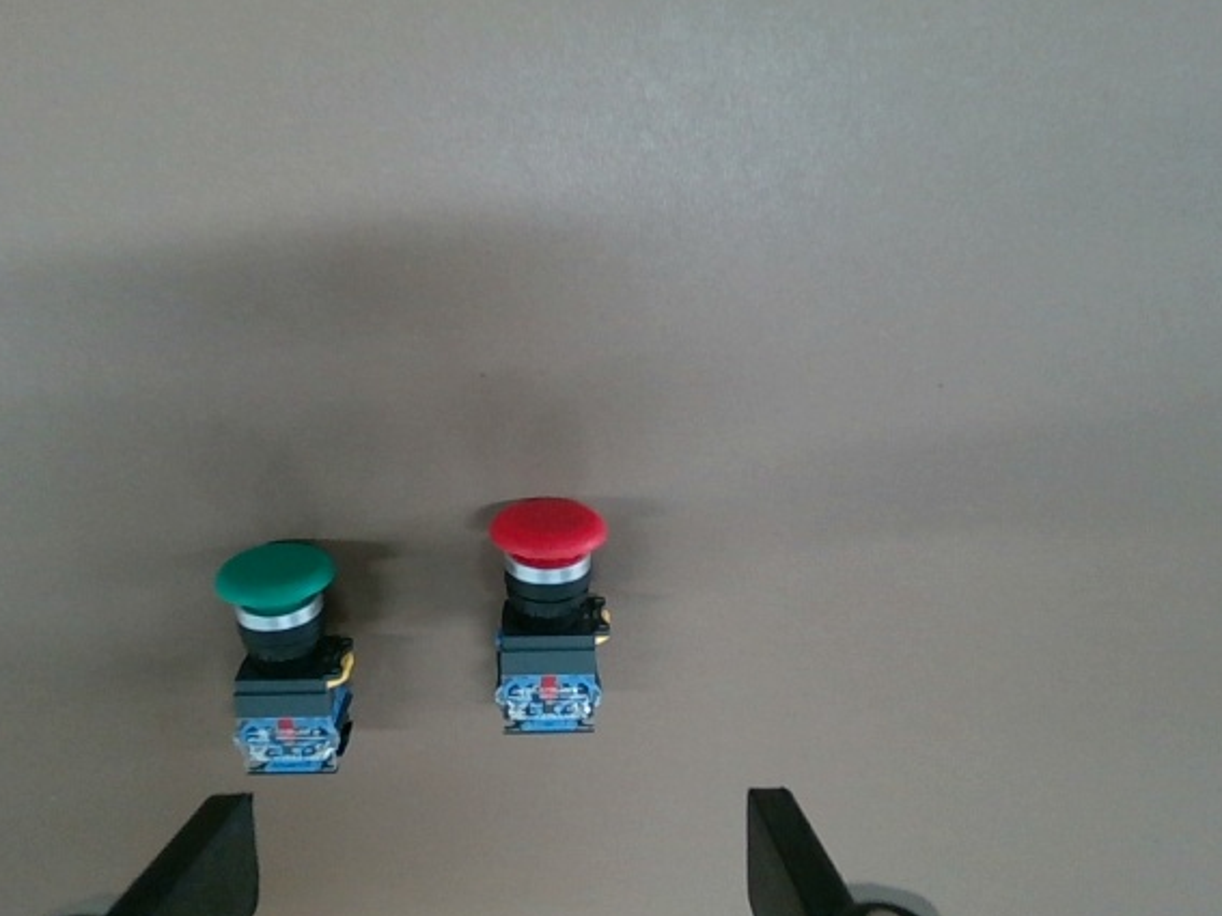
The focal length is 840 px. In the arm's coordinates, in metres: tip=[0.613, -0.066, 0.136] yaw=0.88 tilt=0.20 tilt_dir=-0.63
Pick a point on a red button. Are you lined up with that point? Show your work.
Red button: at (548, 615)
Going straight down, the gripper lands at: (515, 570)
Gap right in the image ~ 0.011 m
Gap up in the image ~ -0.016 m
Image right, in the arm's axes = (cos(yaw), sin(yaw)) = (cos(0.88), sin(0.88)) = (0.637, 0.771)
Image up, in the arm's axes = (-sin(yaw), cos(yaw)) = (-0.771, 0.637)
Move = gap right * image right + gap up * image up = 0.011 * (0.637, 0.771) + (-0.016) * (-0.771, 0.637) = (0.019, -0.002) m
Goal = tip + move = (0.613, -0.066) + (0.019, -0.002) = (0.632, -0.068) m
Length of the move = sqrt(0.019**2 + (-0.002)**2) = 0.019 m
Lined up (within 0.02 m)? 0.019 < 0.02, so yes
